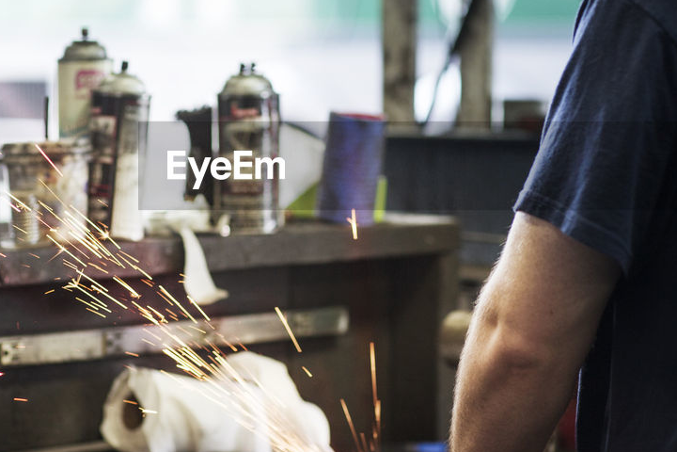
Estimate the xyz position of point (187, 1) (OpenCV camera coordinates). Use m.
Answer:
(-1.03, -1.53, 8.25)

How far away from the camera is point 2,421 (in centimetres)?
236

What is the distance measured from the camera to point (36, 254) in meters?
2.28

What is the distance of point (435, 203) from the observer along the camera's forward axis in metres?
3.99

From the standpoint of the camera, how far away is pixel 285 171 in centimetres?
279

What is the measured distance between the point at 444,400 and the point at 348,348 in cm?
26

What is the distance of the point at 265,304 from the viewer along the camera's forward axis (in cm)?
271

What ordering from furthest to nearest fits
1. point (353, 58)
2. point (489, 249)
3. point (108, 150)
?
1. point (353, 58)
2. point (489, 249)
3. point (108, 150)

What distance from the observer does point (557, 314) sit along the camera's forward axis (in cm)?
136

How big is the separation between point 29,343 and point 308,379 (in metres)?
0.71

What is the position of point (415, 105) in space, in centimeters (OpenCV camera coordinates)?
(26, -40, 405)

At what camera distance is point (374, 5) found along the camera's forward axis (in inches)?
327

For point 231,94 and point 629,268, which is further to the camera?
point 231,94

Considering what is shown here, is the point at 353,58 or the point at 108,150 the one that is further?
the point at 353,58

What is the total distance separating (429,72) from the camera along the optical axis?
27.3 feet

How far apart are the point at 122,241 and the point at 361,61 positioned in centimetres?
594

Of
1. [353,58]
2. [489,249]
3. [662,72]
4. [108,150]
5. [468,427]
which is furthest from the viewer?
[353,58]

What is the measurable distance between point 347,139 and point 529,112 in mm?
1292

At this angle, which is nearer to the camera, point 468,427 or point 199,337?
point 468,427

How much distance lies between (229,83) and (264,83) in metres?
0.07

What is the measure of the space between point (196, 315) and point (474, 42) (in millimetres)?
1800

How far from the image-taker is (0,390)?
7.73 ft

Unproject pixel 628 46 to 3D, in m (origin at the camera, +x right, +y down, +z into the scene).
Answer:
(0.31, -0.19, 1.28)
